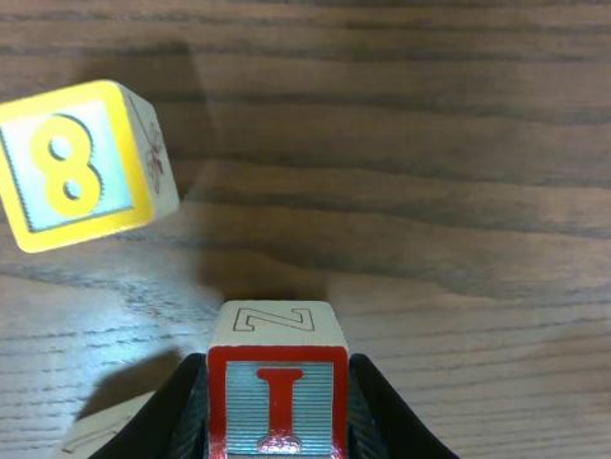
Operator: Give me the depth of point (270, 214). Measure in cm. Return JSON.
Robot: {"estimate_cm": 11.7}
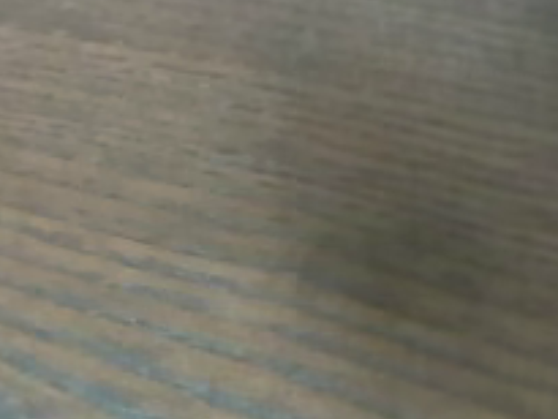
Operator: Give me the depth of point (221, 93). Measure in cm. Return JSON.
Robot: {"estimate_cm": 31.7}
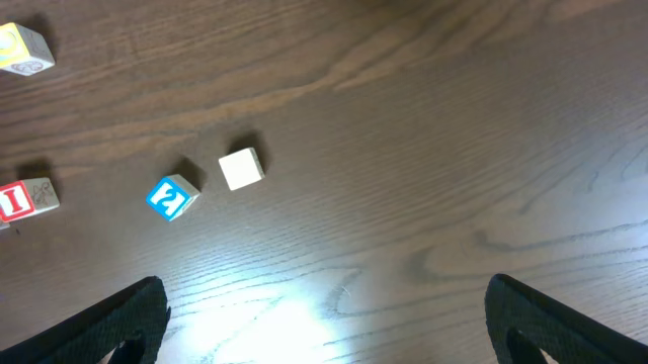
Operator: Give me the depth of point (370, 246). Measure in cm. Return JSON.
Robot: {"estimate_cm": 33.8}
